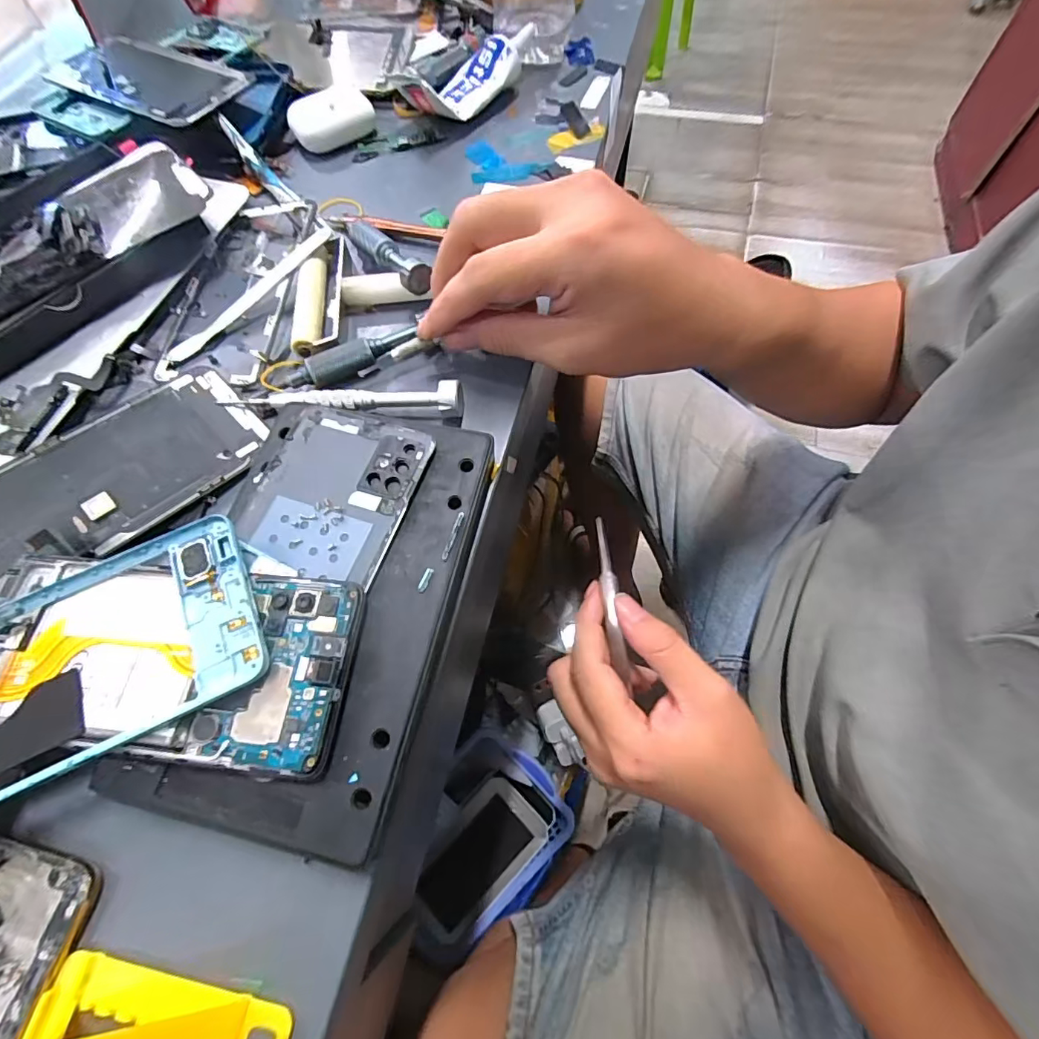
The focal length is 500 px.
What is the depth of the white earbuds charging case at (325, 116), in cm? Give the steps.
Opposite edges: (292, 134), (371, 103)
Real span ≈ 6.2 cm
Apparent span = √((371 − 292)² + (134 − 103)²) = 85 px
Distance = focal length × real span ÷ apparent span = 500 × 6.2 ÷ 85 = 36.5 cm
